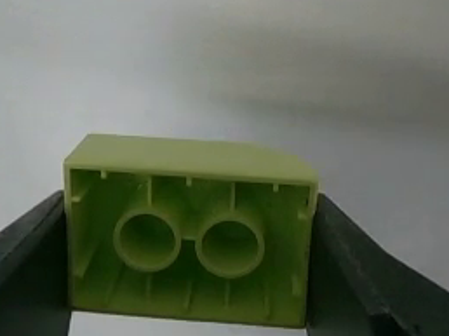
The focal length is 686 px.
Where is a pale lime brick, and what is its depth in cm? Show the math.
Location: (188, 206)
Edges: (67, 220), (310, 239)
Size in pixels = √((310 − 67)² + (239 − 220)²) = 244 px
Actual size ≈ 4.5 cm
Depth = focal length × actual size / size in pixels = 686 × 4.5 / 244 = 12.7 cm
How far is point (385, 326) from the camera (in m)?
0.08
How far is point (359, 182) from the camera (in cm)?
19.2
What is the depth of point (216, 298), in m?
0.13
